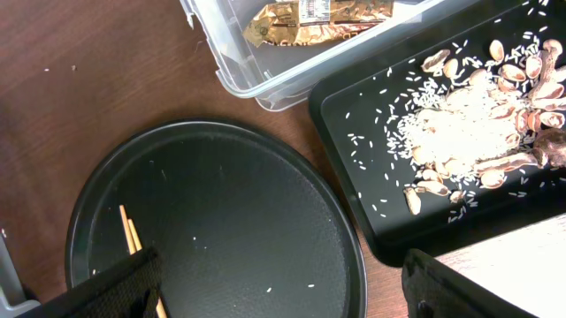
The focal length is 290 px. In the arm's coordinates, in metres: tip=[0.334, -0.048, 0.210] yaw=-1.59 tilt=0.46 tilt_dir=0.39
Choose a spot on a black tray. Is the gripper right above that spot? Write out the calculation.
Black tray: pixel (234, 210)
Going straight down, the gripper lands at: (320, 191)
Gap right in the picture ≈ -0.097 m
Gap up in the picture ≈ -0.026 m
Picture right, in the arm's axes = (cos(yaw), sin(yaw)) = (cos(-1.59), sin(-1.59)) = (-0.019, -1.000)
Picture up, in the arm's axes = (-sin(yaw), cos(yaw)) = (1.000, -0.019)
Move = gap right × picture right + gap up × picture up = -0.097 × (-0.019, -1.000) + (-0.026) × (1.000, -0.019) = (-0.024, 0.097) m
Goal = tip + move = (0.334, -0.048) + (-0.024, 0.097) = (0.310, 0.049) m
Length of the move = √((-0.024)² + 0.097²) = 0.100 m
Lined up (within 0.02 m)? 0.100 ≥ 0.02, so no
